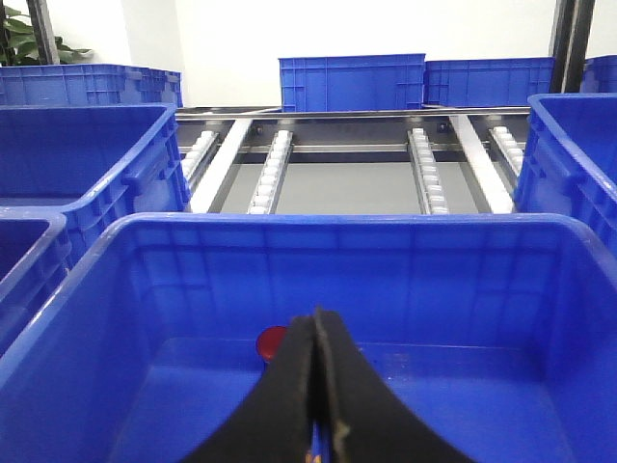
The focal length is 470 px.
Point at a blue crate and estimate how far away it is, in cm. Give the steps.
Pixel: (384, 81)
Edges: (281, 84), (422, 81)
Size in pixels = sqrt((422 - 281)^2 + (84 - 81)^2) = 141 px
Actual size: about 37.7 cm
Distance from the camera = focal length * actual size / size in pixels = 470 * 37.7 / 141 = 125.7 cm
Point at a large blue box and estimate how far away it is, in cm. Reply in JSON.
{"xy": [569, 174], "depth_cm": 51.4}
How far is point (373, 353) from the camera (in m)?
0.489
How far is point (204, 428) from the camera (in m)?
0.432
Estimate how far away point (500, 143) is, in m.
0.907
